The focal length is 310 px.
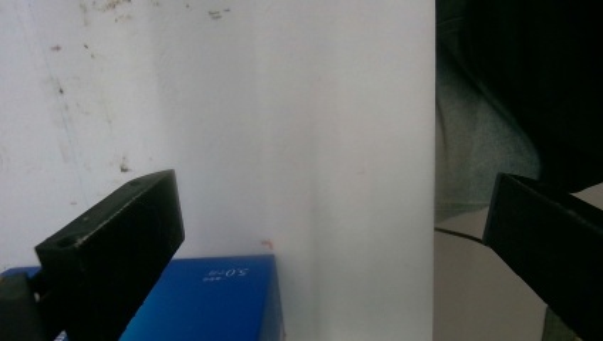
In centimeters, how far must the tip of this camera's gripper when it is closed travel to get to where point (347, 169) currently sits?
14.5

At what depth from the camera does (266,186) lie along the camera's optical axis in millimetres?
260

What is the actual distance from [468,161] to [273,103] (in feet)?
0.768

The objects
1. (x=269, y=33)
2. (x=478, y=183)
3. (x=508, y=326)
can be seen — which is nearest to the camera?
(x=269, y=33)

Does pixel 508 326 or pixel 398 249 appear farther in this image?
pixel 508 326

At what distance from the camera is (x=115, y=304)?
0.215 feet

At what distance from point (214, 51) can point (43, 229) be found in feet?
0.720

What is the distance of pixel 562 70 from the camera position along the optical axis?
26.5 centimetres

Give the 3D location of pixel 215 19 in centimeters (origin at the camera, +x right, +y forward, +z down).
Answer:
(-6.4, 22.9, -11.3)

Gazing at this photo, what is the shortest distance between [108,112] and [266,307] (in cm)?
19.6

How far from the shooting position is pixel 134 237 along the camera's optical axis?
0.235 feet

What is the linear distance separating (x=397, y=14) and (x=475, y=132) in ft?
0.586

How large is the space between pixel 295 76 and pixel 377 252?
0.166m

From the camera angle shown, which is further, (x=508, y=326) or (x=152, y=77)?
(x=508, y=326)

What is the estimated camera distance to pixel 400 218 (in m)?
0.266

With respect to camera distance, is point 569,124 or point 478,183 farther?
point 478,183

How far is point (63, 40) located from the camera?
23.4cm

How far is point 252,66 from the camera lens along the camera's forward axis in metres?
0.237

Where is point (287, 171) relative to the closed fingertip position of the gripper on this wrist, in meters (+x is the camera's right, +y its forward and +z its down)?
(-0.021, 0.143, -0.007)

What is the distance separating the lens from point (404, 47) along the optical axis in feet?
0.763

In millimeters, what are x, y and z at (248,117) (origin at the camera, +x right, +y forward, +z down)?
(-43, 246, -43)

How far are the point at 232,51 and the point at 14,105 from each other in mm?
182

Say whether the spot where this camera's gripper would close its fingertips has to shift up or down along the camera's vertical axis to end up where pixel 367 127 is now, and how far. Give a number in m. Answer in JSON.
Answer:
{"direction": "up", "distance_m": 0.042}

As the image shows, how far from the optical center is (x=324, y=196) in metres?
0.262

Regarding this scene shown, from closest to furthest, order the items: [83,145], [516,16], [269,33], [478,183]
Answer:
[269,33], [83,145], [516,16], [478,183]

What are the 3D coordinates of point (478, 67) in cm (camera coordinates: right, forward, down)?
(18.5, 32.1, -10.9)

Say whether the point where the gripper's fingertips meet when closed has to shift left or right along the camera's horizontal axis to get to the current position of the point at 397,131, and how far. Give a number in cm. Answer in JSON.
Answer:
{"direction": "right", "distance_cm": 6.7}
